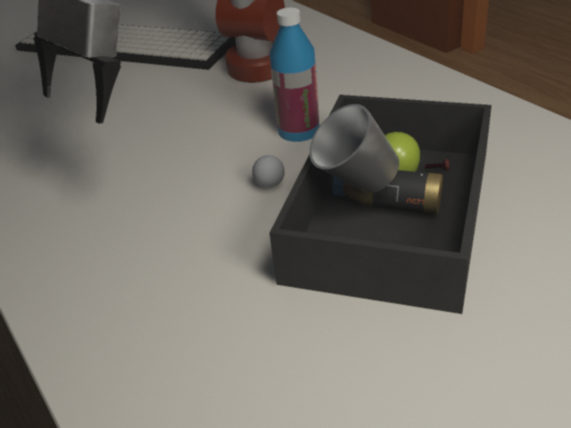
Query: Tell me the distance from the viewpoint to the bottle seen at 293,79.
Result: approximately 35.5in
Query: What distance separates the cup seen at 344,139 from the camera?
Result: approximately 30.9in
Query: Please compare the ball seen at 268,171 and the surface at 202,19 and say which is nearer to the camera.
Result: the ball seen at 268,171
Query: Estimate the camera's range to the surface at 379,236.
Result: approximately 30.6in
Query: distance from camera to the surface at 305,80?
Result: approximately 35.8in
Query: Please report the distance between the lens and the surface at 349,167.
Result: approximately 28.3in
